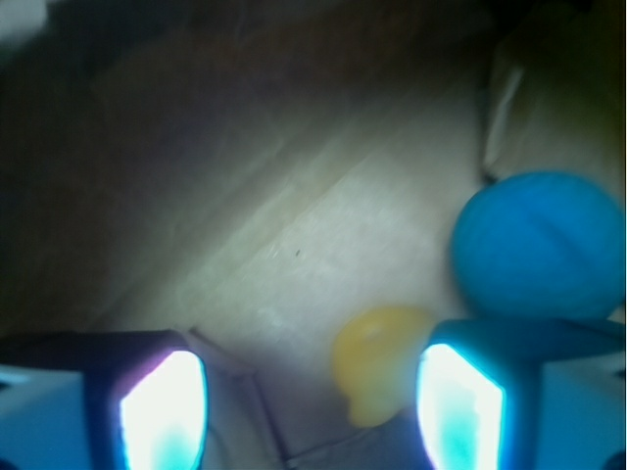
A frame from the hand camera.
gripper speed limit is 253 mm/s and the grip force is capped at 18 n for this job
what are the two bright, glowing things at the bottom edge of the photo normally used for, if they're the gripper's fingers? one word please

gripping

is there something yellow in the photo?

yes, there's a yellow thing near the bottom, right of the middle.

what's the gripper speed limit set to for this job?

the gripper speed limit is 253 mm/s.

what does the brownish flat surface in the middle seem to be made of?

it looks like it could be cardboard.

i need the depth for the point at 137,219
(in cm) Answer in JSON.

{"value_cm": 10.4}

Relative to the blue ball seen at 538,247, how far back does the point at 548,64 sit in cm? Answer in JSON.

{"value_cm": 3.6}

